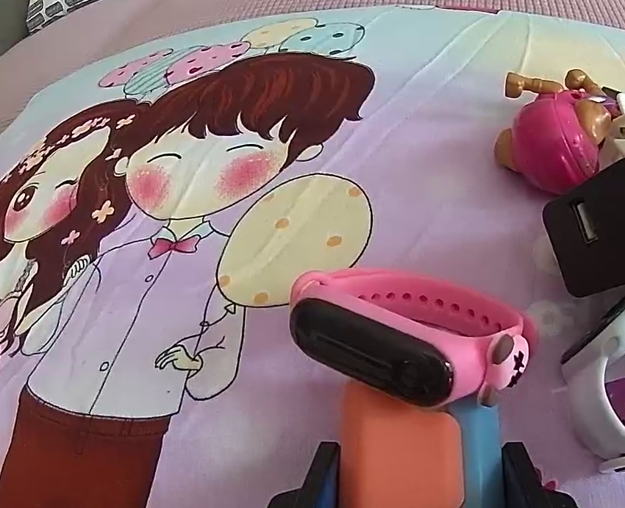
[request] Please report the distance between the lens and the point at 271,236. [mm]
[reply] The point at 271,236 sits about 180mm away.
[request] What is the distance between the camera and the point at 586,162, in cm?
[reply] The point at 586,162 sits about 14cm away.
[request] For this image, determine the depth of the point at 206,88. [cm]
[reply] It's about 27cm away.
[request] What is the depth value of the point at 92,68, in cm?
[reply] Estimated at 40cm.
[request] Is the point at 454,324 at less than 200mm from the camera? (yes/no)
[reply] Yes.
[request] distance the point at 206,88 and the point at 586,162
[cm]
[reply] About 22cm apart.
